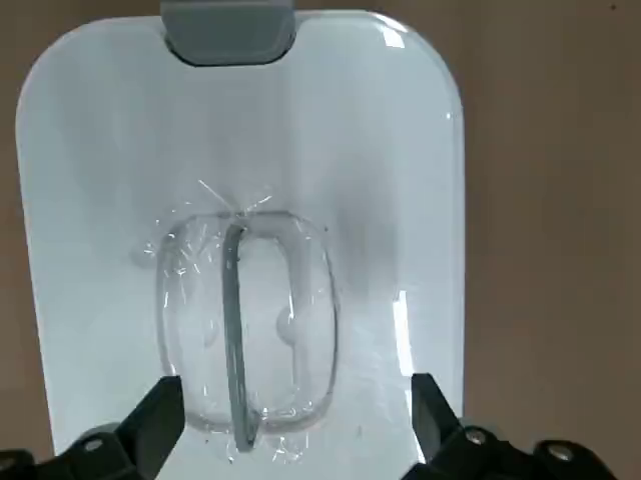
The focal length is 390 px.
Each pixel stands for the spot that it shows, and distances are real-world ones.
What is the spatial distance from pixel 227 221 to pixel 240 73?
0.074 m

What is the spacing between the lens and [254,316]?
0.207 metres

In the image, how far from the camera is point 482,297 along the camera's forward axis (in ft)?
0.688

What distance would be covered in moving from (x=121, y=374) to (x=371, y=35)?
0.220m

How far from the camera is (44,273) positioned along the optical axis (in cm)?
20.3

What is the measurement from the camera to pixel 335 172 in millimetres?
199

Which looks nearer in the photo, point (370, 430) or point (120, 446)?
point (120, 446)

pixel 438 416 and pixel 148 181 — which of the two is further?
pixel 148 181

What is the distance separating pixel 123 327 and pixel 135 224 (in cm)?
5.6

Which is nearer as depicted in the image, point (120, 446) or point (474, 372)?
point (120, 446)

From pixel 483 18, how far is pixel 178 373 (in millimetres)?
244

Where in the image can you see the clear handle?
(237, 330)

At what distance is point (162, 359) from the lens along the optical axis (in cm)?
20.9

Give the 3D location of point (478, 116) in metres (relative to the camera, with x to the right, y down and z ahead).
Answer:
(0.080, -0.065, 0.198)

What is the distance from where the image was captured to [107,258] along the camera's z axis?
20.3cm

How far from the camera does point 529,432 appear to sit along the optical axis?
220 mm

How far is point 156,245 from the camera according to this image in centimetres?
20.2

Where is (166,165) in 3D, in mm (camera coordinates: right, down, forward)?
(-79, -39, 197)
